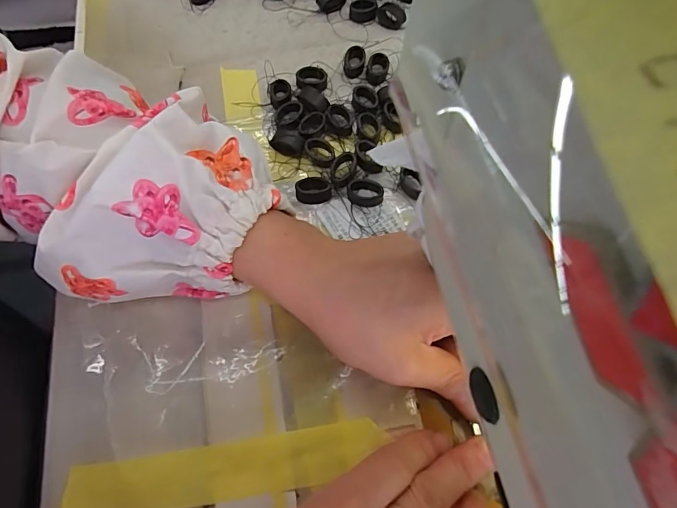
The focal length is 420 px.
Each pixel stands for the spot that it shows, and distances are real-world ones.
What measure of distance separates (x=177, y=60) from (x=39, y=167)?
161 mm

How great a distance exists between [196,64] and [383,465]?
275 millimetres

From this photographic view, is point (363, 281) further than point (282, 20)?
No

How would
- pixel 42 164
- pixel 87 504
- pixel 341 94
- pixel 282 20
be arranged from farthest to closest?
pixel 282 20 → pixel 341 94 → pixel 87 504 → pixel 42 164

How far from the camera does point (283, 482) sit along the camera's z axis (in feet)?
0.670

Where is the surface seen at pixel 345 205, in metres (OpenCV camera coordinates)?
(0.004, -0.030, 0.254)

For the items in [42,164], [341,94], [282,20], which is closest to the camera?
[42,164]

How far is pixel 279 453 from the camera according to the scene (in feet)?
0.676

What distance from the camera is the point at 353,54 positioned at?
11.31 inches

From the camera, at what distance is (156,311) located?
0.231 metres

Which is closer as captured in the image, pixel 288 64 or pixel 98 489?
pixel 98 489

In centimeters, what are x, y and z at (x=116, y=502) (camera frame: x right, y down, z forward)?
(-10.3, 11.4, 20.0)

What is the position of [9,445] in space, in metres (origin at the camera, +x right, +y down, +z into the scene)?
(-0.150, 0.087, 0.193)

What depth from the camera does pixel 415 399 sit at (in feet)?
0.726

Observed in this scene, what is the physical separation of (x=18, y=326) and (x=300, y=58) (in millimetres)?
245

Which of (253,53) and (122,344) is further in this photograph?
(253,53)

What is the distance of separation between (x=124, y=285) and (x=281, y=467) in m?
0.112

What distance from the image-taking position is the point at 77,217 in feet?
0.565

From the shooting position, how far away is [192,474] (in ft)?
0.661

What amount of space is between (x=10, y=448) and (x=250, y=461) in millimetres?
109

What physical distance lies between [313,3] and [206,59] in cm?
9.7

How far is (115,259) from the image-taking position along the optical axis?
18.6 centimetres

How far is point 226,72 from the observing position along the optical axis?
0.287 m
